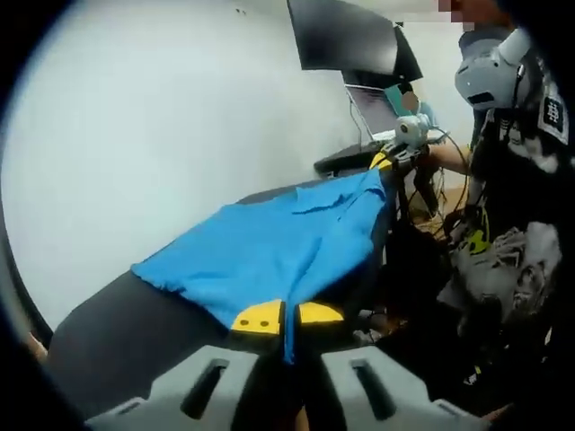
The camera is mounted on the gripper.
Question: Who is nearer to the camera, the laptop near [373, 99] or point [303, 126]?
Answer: It's the laptop near [373, 99].

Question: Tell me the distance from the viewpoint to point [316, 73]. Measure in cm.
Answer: 168.2cm or so.

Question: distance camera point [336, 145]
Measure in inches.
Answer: Depth: 71.9in.

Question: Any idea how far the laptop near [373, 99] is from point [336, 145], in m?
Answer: That's roughly 1.220m.

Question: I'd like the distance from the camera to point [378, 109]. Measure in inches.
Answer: The camera is 25.0in from point [378, 109].

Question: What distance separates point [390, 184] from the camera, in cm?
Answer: That's 41.9cm.

